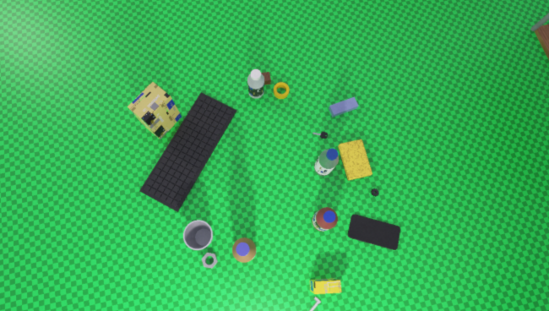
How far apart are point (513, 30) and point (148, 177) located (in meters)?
1.315

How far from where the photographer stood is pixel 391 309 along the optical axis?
107.0cm

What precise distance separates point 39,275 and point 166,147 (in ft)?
1.610

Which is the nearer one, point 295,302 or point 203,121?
point 295,302

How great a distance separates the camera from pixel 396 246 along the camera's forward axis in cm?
110.6

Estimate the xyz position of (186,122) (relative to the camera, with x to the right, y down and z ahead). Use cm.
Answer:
(-27.4, -10.1, 116.5)

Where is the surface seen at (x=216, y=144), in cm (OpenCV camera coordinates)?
(-17.8, -3.5, 115.6)

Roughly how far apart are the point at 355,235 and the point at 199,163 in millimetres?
501

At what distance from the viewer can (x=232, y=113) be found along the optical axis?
3.878 ft

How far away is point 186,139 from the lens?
1154 mm

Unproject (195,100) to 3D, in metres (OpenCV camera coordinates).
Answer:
(-0.251, -0.173, 1.189)

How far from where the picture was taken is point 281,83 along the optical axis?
1210mm

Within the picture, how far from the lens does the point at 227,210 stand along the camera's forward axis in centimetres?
111.9

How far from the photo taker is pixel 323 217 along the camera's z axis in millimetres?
1001

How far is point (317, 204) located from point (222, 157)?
1.046ft

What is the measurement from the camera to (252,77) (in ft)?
3.609

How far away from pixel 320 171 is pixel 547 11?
102.6cm

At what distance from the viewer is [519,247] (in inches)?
44.43

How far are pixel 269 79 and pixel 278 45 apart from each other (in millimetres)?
150
